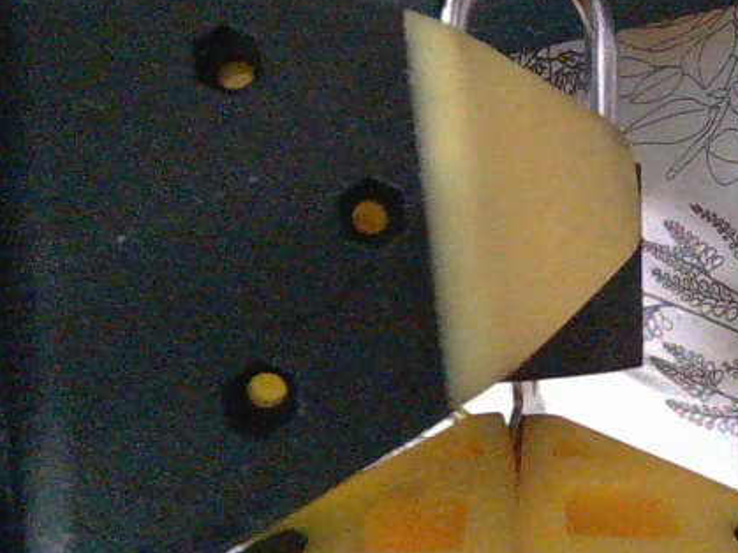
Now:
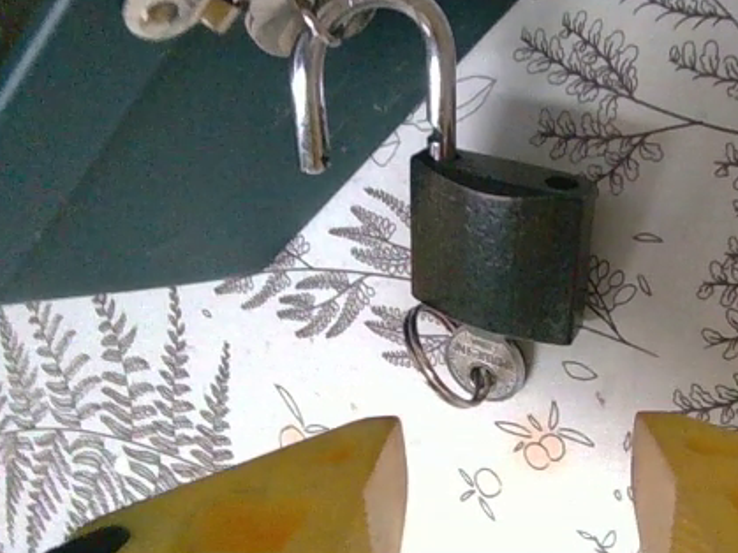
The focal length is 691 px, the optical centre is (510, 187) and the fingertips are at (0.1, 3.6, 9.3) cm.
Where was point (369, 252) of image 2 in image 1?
[677, 279]
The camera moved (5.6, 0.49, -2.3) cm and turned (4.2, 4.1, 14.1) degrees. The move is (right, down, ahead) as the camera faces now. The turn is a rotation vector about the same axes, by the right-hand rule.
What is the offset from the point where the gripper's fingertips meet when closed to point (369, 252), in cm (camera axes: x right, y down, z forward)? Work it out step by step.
Match in image 1: (677, 279)
Lens distortion: small
With the camera's turn undone = (677, 279) rotated by (-4.2, -4.1, -14.1) degrees = (651, 291)
Parallax in x = 651 - 369 = 282 px
Pixels from centre = 651 - 510 = 141 px
Depth = (focal length * move right - pixels from centre * move ahead) / parallax = (691 * 5.6 - 141 * (-2.3)) / 282 = (3869.6 - (-324.3)) / 282 = 4193.9 / 282 = 14.9 cm
Right of the camera = (x - centre x) * depth / focal length = (369 - 510) * 14.9 / 691 = -3.0 cm
Down from the camera = (y - centre y) * depth / focal length = (252 - 187) * 14.9 / 691 = 1.4 cm
From the fingertips = (right, down, depth) - fingertips = (-3.0, 1.4, 14.9) - (0.1, 3.6, 9.3) = (-3.1, -2.2, 5.6) cm
Between the fingers? no
